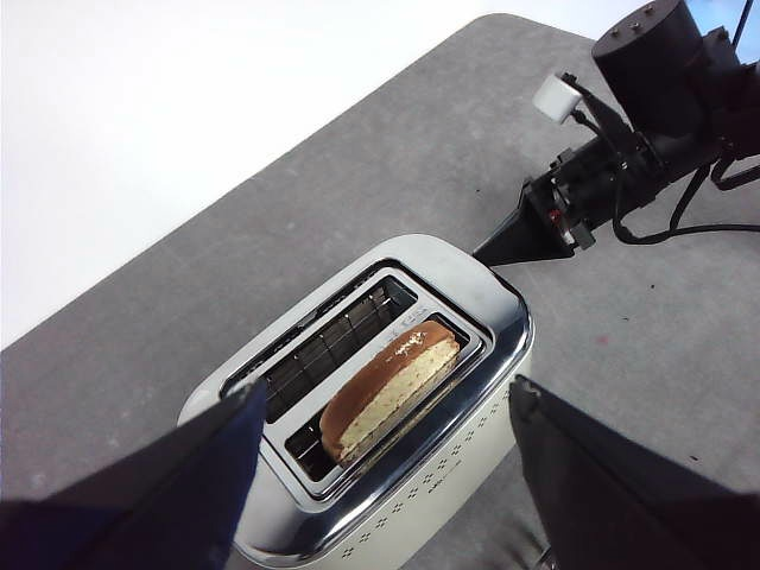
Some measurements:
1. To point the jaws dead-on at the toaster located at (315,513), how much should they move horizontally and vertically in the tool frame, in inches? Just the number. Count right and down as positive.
(-1.7, 6.5)
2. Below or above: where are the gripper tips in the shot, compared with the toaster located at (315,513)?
above
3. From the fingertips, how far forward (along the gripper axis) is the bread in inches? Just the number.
6.3
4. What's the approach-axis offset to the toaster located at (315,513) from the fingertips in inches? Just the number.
5.4
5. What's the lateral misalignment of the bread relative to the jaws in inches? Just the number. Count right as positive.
-0.4
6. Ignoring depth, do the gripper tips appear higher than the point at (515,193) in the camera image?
no
